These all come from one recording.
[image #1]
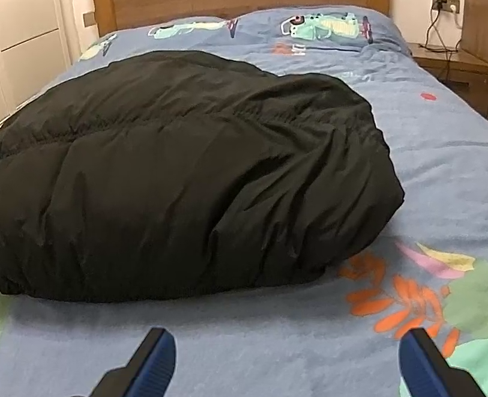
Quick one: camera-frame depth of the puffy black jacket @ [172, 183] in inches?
12.0
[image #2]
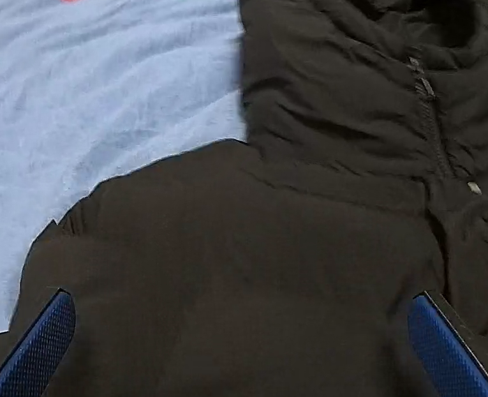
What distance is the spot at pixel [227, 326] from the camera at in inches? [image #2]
6.5
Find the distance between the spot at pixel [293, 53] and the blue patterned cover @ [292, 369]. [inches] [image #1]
44.1
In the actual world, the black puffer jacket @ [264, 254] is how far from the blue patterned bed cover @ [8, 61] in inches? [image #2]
13.7
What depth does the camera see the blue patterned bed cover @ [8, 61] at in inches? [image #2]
13.6
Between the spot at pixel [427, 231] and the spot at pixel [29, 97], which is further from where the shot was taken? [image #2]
spot at pixel [29, 97]
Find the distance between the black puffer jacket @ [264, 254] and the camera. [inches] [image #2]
7.6
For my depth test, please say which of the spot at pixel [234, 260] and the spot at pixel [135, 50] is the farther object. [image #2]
spot at pixel [135, 50]
